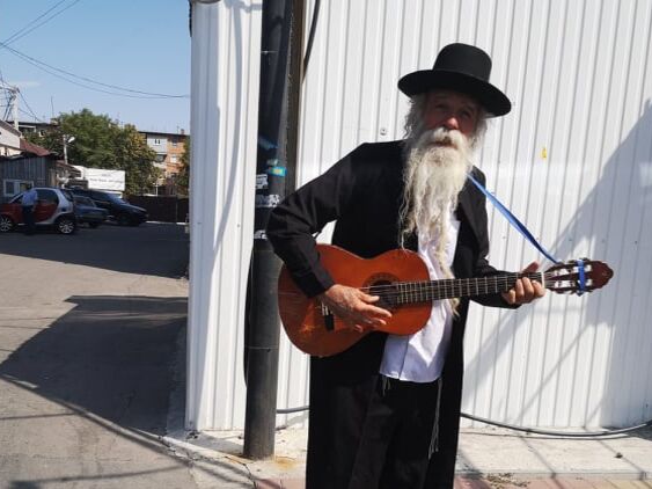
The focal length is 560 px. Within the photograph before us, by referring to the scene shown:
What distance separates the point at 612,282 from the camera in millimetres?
3862

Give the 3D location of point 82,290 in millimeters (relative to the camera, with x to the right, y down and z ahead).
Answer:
(-3839, 722, 8862)

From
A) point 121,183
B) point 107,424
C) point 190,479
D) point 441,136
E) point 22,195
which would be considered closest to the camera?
point 441,136

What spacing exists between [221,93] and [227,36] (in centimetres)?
34

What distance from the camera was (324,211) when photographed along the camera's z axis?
1.94 meters

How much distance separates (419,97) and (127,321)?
19.0 feet

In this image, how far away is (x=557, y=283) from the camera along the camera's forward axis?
201 centimetres

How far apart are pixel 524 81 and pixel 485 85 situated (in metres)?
2.03

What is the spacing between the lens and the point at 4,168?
26.6 meters

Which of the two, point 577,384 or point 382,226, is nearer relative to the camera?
point 382,226

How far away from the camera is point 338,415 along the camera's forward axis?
201 cm

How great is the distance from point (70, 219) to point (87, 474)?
16.7 metres

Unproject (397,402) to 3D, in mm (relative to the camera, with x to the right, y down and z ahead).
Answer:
(262, 575, 2028)

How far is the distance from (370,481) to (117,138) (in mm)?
64016

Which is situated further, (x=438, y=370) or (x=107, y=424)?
(x=107, y=424)

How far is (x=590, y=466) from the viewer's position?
11.5 ft

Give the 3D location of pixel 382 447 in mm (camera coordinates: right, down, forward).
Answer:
(207, 739, 2027)

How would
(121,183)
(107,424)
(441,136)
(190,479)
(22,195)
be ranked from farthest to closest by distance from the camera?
(121,183) > (22,195) > (107,424) > (190,479) > (441,136)

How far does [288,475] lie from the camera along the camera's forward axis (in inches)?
127

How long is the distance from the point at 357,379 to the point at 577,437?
262 centimetres

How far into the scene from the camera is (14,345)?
18.3 ft

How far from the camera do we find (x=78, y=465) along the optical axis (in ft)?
10.7
